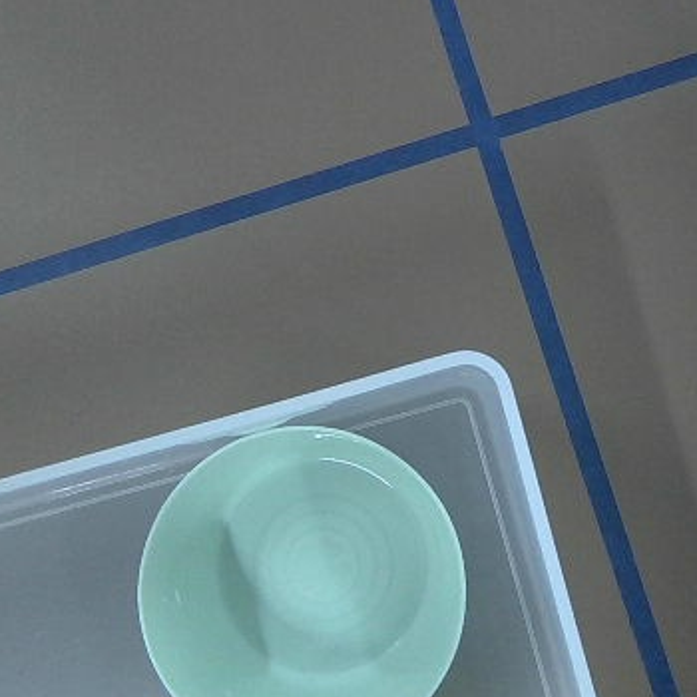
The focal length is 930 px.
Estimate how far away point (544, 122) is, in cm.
39.8
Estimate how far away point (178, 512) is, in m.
0.360
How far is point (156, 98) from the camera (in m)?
0.401
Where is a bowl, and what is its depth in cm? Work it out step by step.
Pixel: (305, 578)
Edges: (171, 493), (434, 690)
Size in the image = sqrt((434 - 171)^2 + (690 - 493)^2) = 329 px
Physical size ≈ 12.4 cm
Depth = focal length * physical size / size in the image = 930 * 12.4 / 329 = 35.1 cm
